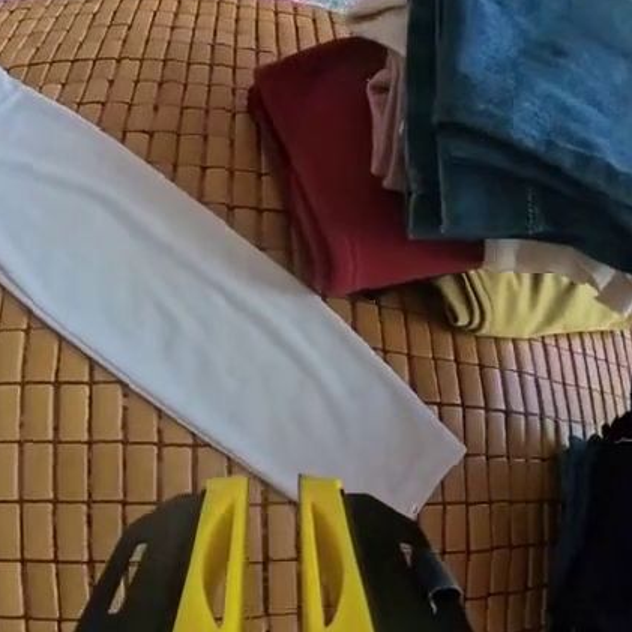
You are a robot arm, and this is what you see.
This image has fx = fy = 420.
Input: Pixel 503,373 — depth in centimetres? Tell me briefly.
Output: Pixel 503,373 sits about 39.9 cm away.
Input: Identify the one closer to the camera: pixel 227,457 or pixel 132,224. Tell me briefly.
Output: It's pixel 227,457.
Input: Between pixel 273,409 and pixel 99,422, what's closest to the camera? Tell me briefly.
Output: Pixel 99,422 sits closer.
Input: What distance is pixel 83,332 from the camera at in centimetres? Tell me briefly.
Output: Approximately 28.8 cm.
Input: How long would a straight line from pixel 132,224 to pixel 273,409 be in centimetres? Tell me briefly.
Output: roughly 19.4 cm
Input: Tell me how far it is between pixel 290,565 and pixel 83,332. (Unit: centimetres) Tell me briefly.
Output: approx 23.5 cm
